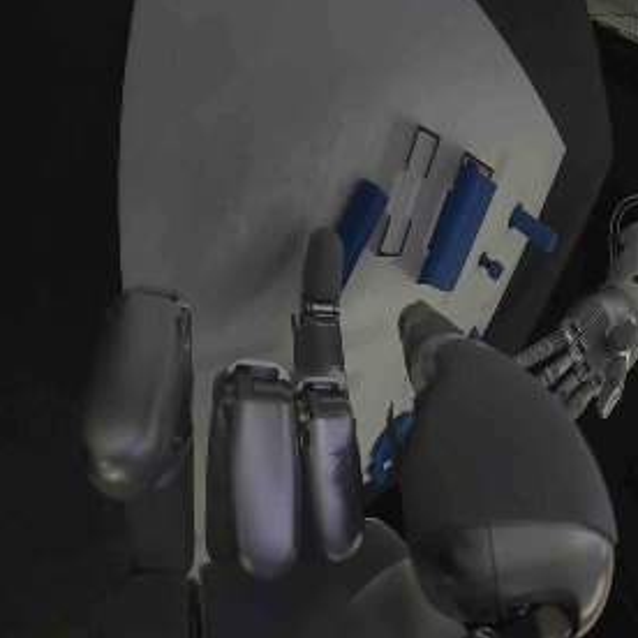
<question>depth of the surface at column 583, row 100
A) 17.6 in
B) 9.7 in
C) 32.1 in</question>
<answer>B</answer>
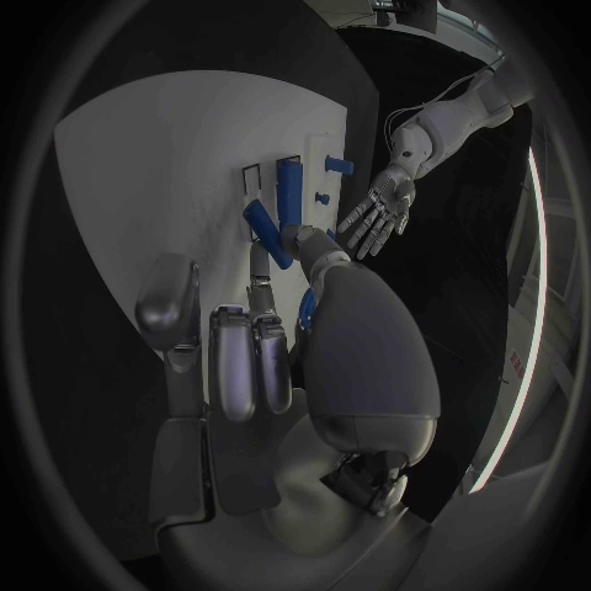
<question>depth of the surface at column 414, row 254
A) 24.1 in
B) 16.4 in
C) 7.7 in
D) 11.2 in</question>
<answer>A</answer>
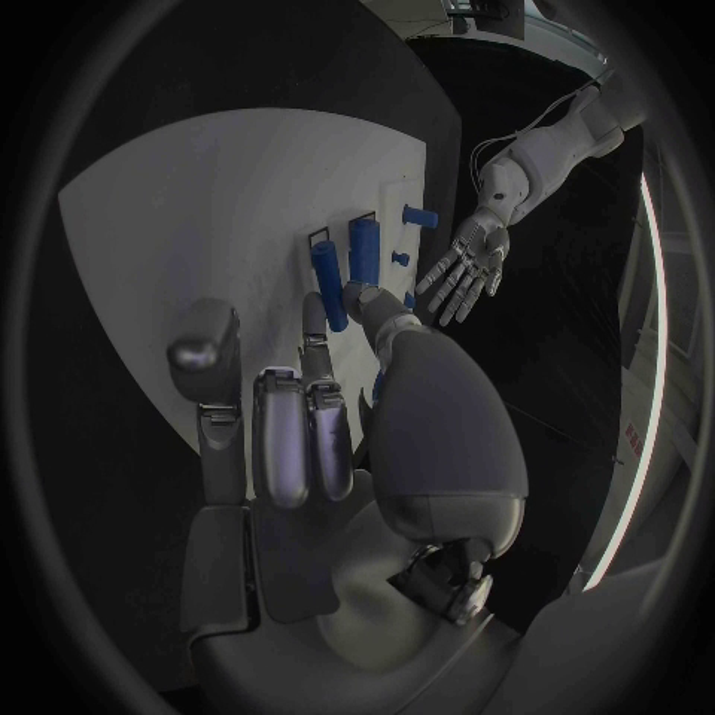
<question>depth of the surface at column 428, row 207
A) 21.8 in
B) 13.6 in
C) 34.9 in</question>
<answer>B</answer>
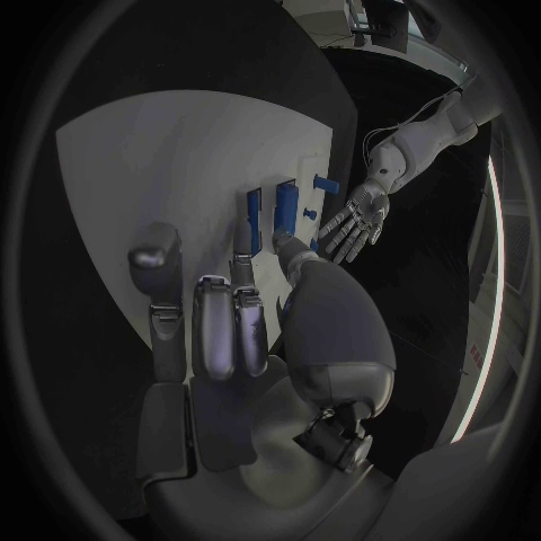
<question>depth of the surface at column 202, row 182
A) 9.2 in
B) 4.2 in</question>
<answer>B</answer>
